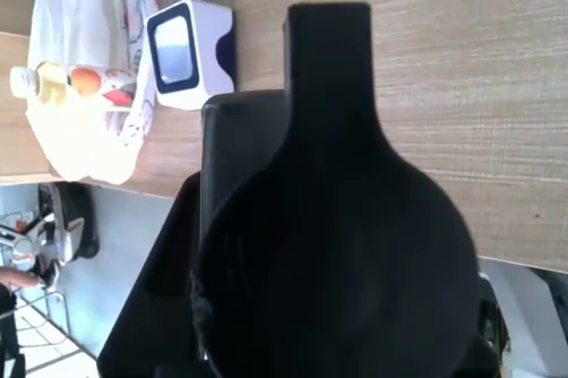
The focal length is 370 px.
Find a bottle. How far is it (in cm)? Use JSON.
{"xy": [58, 84], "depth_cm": 50.5}
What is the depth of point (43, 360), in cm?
285.1
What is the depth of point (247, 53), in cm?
43.5
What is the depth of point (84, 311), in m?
2.774
